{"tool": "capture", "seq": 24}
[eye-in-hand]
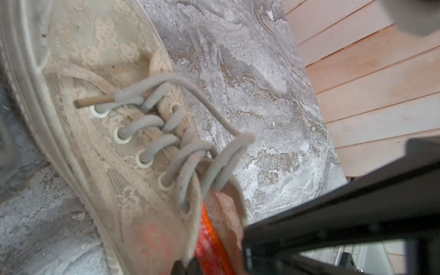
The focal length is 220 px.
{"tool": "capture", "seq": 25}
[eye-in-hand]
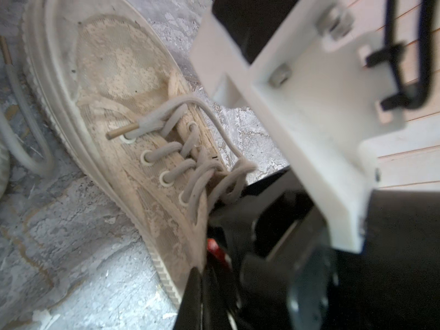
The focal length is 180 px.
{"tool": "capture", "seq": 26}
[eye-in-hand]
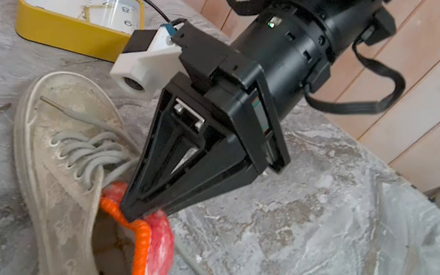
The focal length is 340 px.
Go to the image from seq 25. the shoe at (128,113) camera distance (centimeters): 11.1
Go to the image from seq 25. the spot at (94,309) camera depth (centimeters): 11.0
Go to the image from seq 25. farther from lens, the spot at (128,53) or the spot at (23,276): spot at (128,53)
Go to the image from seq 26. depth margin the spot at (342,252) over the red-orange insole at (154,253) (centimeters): 19.6
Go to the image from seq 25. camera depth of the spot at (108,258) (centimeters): 12.0
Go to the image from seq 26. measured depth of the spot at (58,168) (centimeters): 23.2
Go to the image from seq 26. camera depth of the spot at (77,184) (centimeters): 21.9
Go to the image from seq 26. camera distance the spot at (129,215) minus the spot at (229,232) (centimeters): -14.1
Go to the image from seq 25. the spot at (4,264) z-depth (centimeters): 8.7
